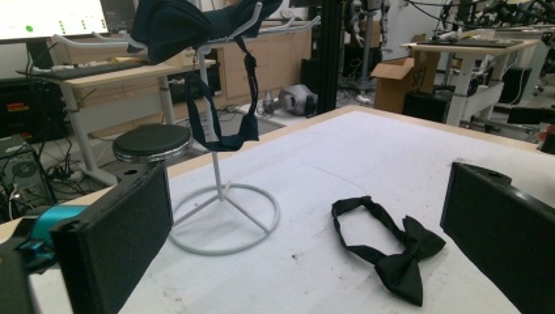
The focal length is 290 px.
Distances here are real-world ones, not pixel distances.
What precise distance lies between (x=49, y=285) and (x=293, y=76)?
3.470m

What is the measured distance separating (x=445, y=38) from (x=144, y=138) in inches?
81.68

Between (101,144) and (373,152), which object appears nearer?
(373,152)

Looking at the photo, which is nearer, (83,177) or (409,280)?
(409,280)

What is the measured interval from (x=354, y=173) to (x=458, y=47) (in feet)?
5.717

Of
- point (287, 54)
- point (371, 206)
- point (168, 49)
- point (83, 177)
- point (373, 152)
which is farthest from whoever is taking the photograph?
point (287, 54)

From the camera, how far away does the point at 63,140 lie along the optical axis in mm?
2298

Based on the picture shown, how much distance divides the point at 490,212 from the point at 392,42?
5386mm

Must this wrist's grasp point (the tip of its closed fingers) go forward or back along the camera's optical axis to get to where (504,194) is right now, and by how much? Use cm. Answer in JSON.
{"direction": "back", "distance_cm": 4.3}

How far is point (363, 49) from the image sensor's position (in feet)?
11.617

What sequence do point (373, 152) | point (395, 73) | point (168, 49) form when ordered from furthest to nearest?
point (395, 73), point (373, 152), point (168, 49)

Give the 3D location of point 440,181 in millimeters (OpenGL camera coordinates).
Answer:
(241, -36, -420)

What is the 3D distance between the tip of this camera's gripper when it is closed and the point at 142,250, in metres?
0.063

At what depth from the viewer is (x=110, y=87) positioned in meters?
2.184

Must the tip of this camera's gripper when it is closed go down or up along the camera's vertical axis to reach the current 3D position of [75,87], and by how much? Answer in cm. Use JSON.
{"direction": "up", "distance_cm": 29.3}

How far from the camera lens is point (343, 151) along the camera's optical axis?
0.517 meters

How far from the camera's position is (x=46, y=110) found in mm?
2161

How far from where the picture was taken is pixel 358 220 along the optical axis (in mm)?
340

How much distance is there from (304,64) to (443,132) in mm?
2975

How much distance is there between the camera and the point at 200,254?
295mm

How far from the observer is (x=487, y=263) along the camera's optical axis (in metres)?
0.076

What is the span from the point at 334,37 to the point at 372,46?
253.9cm

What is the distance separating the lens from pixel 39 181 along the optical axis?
134.9 cm

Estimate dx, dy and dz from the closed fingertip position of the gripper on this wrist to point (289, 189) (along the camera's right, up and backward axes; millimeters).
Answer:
(8, -39, -292)

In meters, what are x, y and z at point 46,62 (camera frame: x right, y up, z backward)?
(-1.145, 0.469, -1.396)

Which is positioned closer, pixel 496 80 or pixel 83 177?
pixel 83 177

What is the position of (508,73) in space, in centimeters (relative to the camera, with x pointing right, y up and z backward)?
(213.0, 76.5, -260.3)
